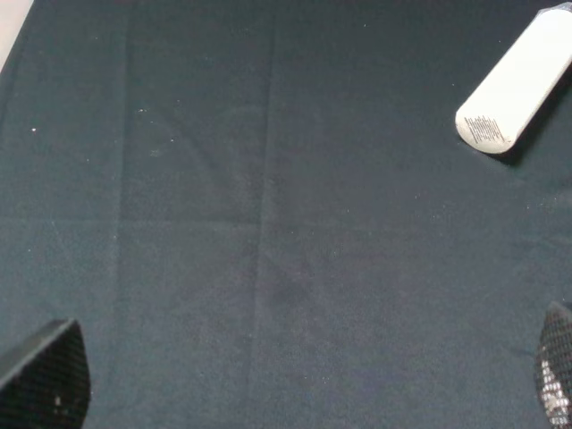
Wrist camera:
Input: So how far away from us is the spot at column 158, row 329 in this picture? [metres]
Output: Roughly 0.359 metres.
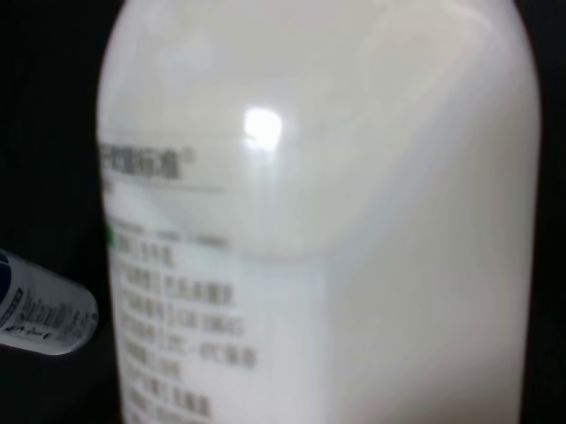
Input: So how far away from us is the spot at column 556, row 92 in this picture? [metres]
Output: Roughly 0.388 metres.
